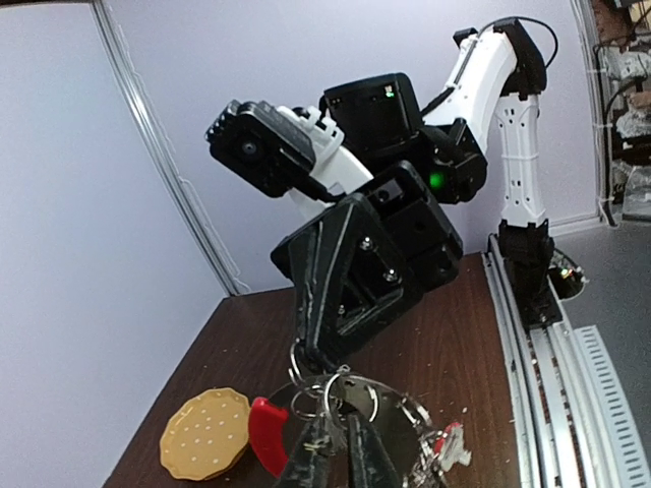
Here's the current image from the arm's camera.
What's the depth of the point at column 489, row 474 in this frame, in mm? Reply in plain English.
The camera is 320 mm from the point at column 489, row 474.

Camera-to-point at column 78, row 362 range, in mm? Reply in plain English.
The point at column 78, row 362 sits about 509 mm away.

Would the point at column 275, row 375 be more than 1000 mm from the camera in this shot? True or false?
false

